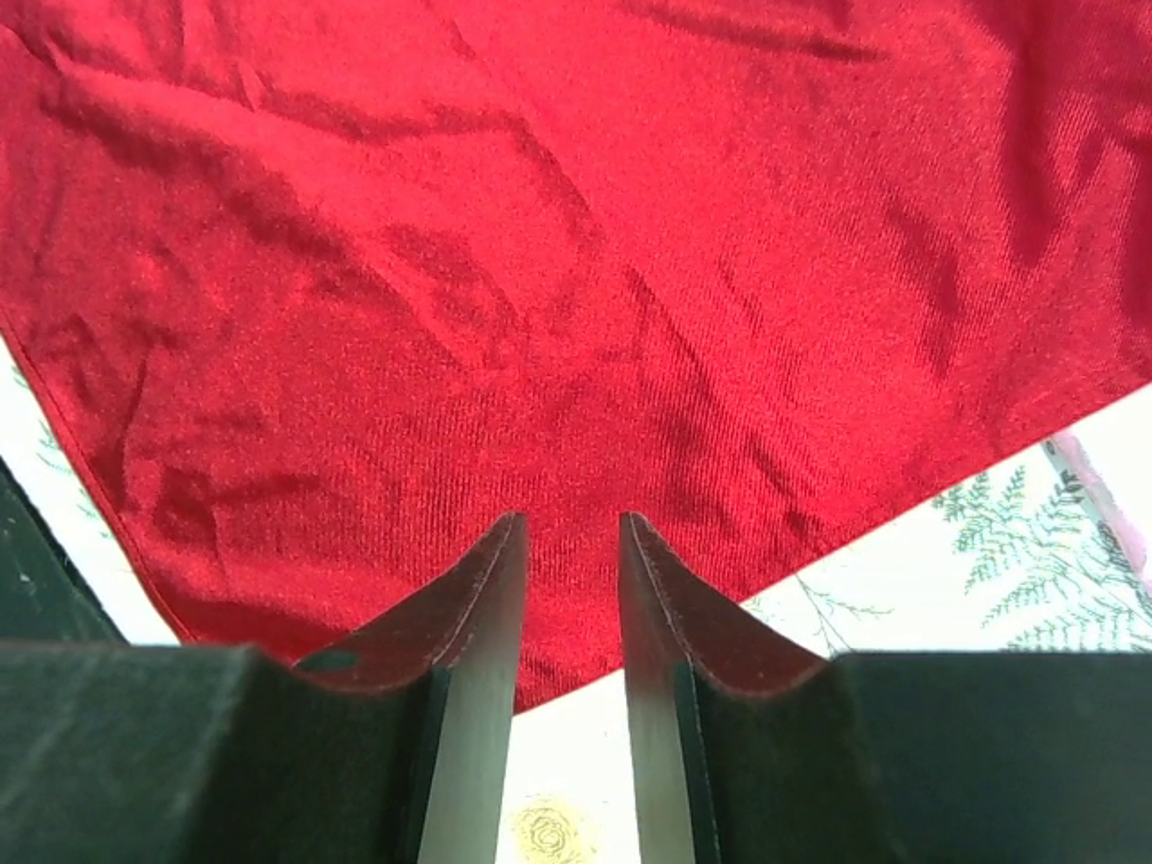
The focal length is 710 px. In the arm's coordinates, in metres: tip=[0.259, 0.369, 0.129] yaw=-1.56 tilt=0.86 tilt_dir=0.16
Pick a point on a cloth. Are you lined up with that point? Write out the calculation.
Cloth: pixel (369, 278)
Where the gripper would land if it went straight down: (625, 486)
Gap right in the image ≈ -0.098 m
Gap up in the image ≈ 0.077 m
Image right, in the arm's axes = (cos(yaw), sin(yaw)) = (cos(-1.56), sin(-1.56)) = (0.011, -1.000)
Image up, in the arm's axes = (-sin(yaw), cos(yaw)) = (1.000, 0.011)
Move = gap right * image right + gap up * image up = -0.098 * (0.011, -1.000) + 0.077 * (1.000, 0.011) = (0.076, 0.099) m
New position = tip + move = (0.259, 0.369) + (0.076, 0.099) = (0.335, 0.468) m
Length of the move = sqrt(0.076^2 + 0.099^2) = 0.125 m
Lined up (within 0.02 m)? 0.125 >= 0.02, so no
